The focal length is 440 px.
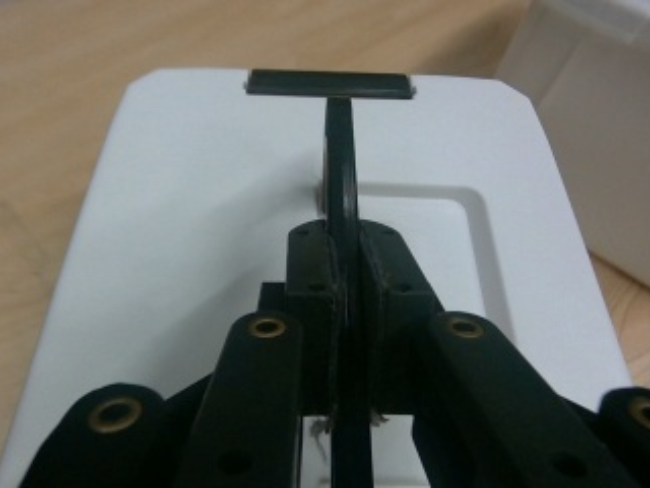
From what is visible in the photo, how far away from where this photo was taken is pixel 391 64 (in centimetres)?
34.6

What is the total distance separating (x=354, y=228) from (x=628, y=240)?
20.9 centimetres

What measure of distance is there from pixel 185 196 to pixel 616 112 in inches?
7.53

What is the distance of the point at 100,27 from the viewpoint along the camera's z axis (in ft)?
1.085

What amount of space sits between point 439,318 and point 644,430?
0.097 ft

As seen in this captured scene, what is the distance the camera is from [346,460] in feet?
0.264

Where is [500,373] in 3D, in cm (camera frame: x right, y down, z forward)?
(2.4, 1.8, 6.3)

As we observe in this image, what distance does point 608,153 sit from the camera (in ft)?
0.718

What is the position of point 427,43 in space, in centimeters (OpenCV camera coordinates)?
(8.4, -16.5, 36.6)

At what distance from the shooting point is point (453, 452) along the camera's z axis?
6.1 cm

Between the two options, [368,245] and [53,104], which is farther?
[53,104]

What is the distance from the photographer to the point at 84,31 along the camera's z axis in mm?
326

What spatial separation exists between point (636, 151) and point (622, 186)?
2.1 cm

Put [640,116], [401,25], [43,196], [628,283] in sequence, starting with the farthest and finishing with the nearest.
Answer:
[401,25] → [628,283] → [43,196] → [640,116]

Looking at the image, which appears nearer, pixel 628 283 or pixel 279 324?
pixel 279 324

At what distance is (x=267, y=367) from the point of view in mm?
63

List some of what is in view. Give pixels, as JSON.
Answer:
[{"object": "lid", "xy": [204, 204]}]

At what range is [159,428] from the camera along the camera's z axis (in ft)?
0.180
